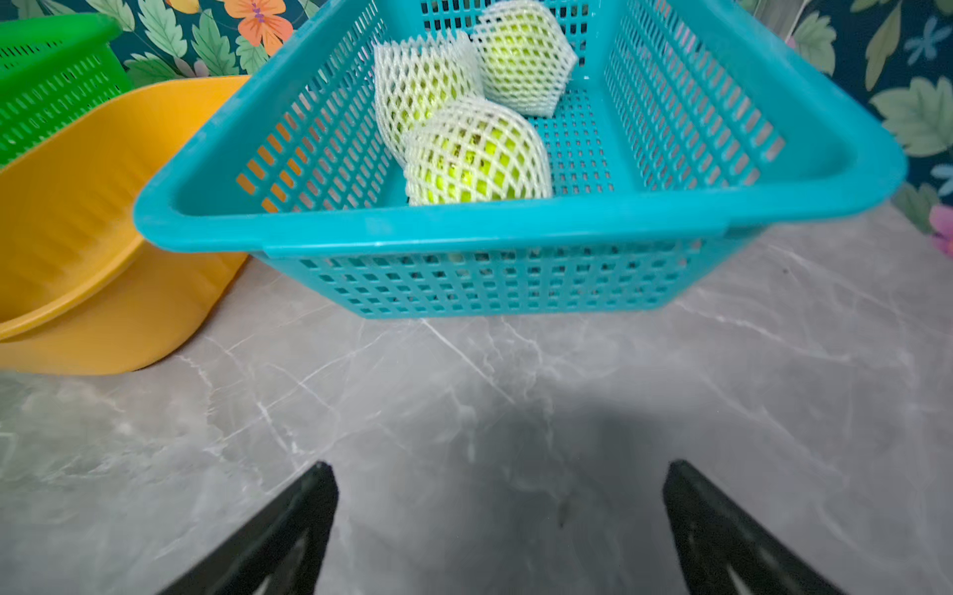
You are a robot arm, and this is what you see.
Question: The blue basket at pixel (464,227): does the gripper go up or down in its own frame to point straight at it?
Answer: Up.

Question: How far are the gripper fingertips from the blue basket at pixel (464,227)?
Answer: 70 mm.

